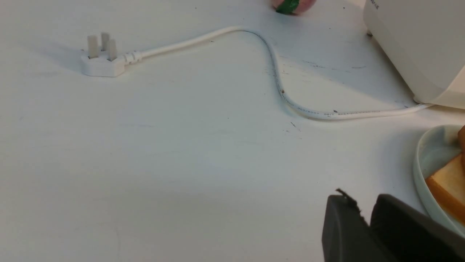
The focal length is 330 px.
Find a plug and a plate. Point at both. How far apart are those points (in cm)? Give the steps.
Plug: pixel (102, 64), depth ≈ 28.7 cm
Plate: pixel (438, 148), depth ≈ 32.8 cm
Offset across the image ≈ 32.6 cm
Depth offset = 32.8 - 28.7 = 4.1 cm
Straight-line distance = sqrt(offset across the image^2 + depth offset^2) = sqrt(32.6^2 + 4.1^2) = 32.9 cm
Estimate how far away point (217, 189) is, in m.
0.237
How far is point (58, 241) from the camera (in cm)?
18.2
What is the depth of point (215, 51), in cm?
36.6
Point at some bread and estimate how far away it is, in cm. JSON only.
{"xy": [446, 181], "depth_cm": 27.6}
